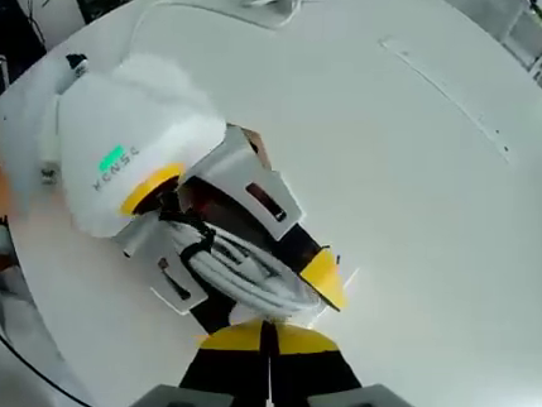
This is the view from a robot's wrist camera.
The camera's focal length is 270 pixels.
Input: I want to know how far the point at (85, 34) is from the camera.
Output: 340 mm.
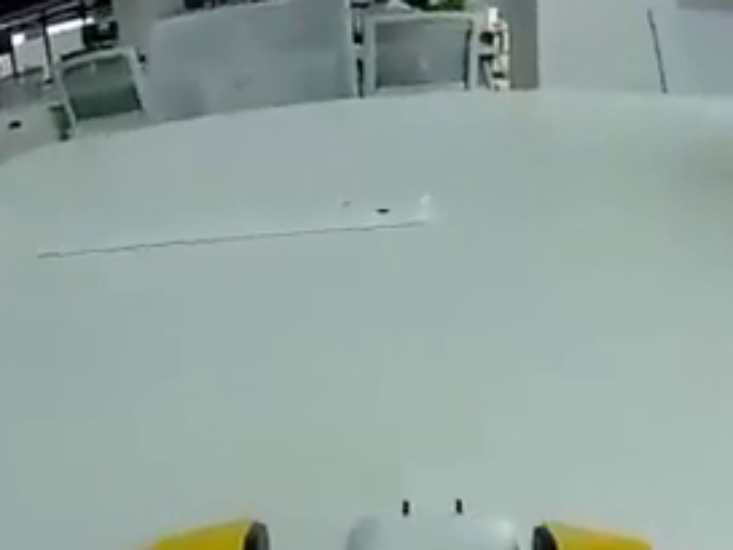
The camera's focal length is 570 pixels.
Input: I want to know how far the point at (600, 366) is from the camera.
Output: 203 mm.
